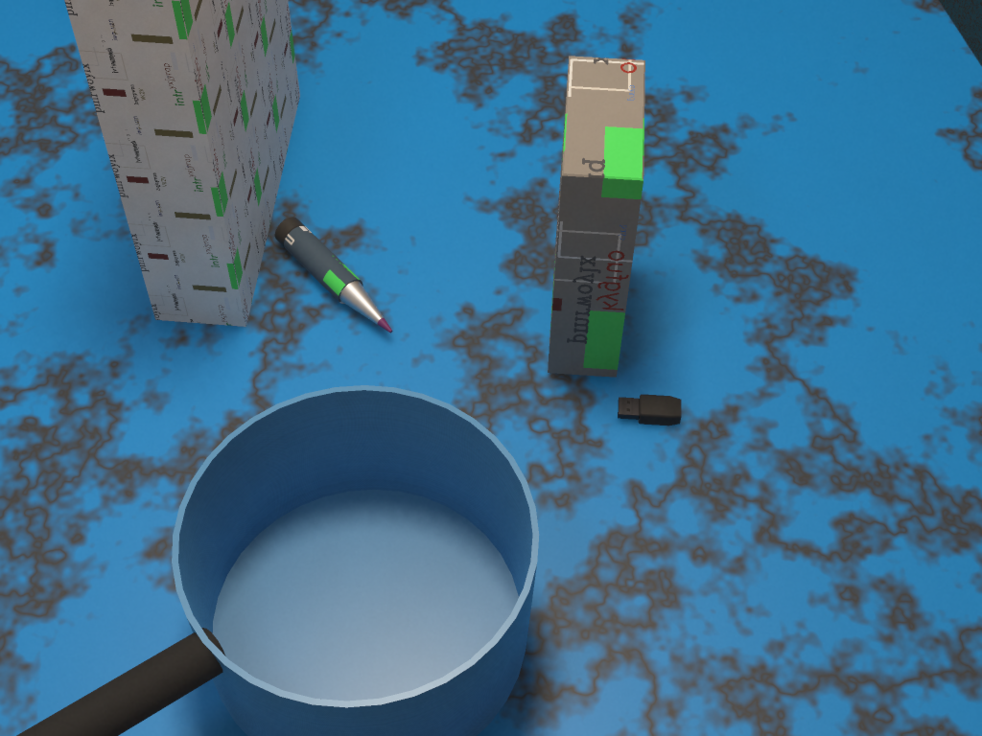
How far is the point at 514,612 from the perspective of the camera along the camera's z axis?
65.7 centimetres

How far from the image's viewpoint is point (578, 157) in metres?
0.72

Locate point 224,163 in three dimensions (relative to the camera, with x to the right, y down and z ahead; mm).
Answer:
(-142, -110, 783)

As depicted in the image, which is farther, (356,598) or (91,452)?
(91,452)

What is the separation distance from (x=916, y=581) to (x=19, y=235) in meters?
0.57

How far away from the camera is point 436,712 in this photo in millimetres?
661

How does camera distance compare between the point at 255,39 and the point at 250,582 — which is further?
the point at 255,39

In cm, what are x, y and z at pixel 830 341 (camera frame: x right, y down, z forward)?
(20.2, -1.6, 86.8)

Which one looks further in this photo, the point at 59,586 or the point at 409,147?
the point at 409,147

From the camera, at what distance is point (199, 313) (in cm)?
86.3

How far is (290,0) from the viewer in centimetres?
104.2

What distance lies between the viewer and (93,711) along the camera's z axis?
61.7 cm

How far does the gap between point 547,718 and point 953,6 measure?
1793 mm

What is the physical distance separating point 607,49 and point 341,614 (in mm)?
462

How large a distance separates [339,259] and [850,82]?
0.37 m

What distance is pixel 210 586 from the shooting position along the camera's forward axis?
0.74 m

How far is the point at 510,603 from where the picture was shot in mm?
761
